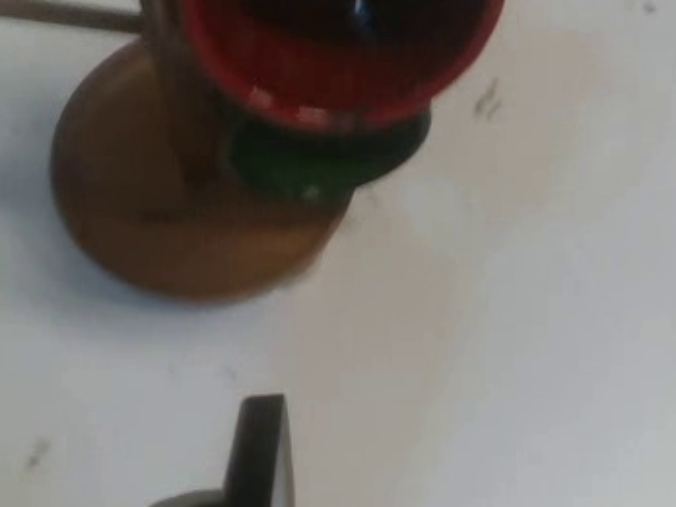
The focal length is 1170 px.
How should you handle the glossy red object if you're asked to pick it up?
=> I should grip it gently and lift it slowly, taking care not to knock the things next to it.
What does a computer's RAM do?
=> It temporarily holds data in use.
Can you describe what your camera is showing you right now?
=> I see a pale, slightly marked surface with a brown wooden-looking item that has a round base near the top left. A glossy red, rounded object with a dark inside and a green one are beside it, overlapping the base in my view. Part of what looks like my gripper shows at the bottom edge, and the picture is somewhat blurry.
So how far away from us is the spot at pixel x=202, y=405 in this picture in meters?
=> 0.544 m
